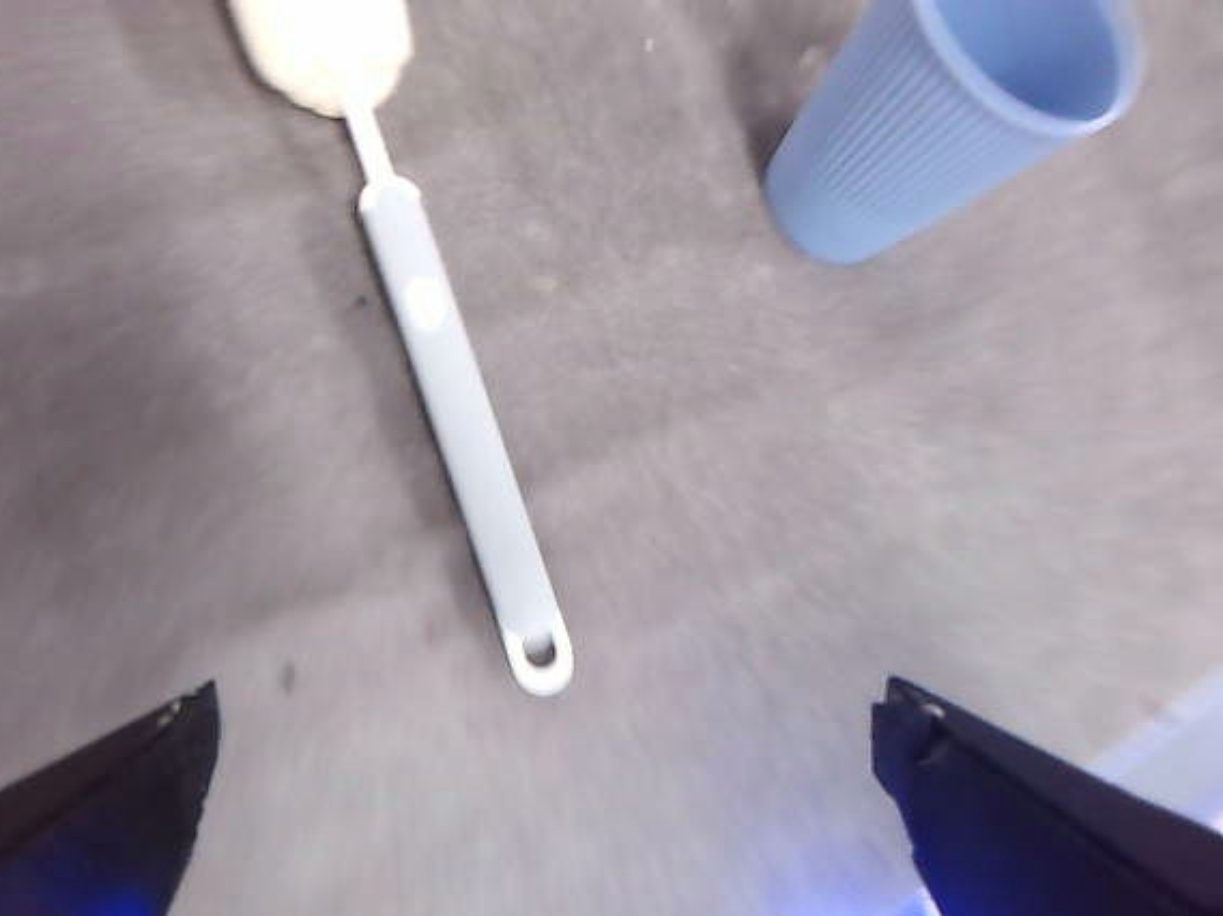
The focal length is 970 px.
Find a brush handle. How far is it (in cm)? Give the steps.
Pixel: (390, 203)
Edges: (382, 180), (553, 694)
Apparent size = sqrt((553 - 382)^2 + (694 - 180)^2) = 542 px
Real size: about 17.2 cm
Depth = focal length * real size / apparent size = 970 * 17.2 / 542 = 30.8 cm
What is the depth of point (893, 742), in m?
0.108
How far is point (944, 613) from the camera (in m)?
0.354
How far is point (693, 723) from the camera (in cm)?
31.4
